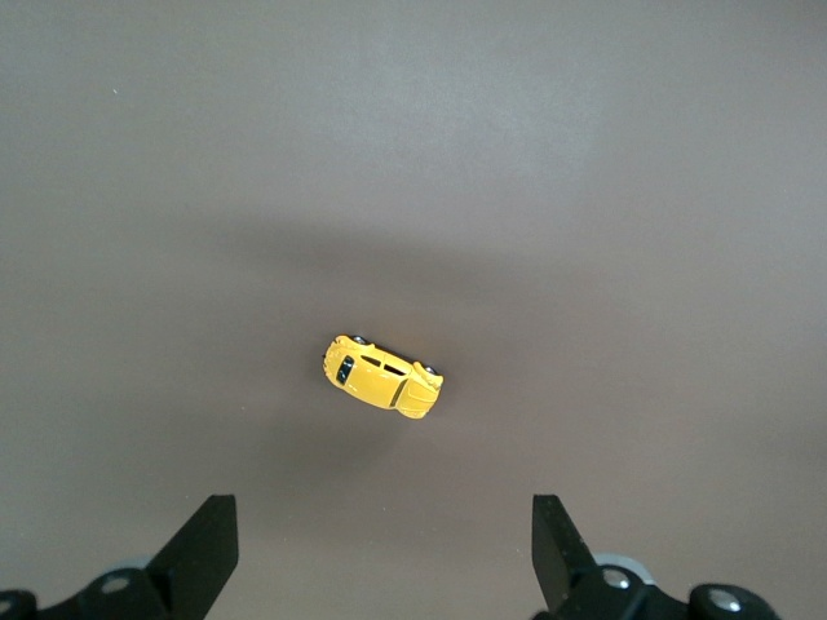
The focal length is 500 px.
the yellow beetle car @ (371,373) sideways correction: left: 1.1 inches
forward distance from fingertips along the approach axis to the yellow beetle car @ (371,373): 10.2 inches
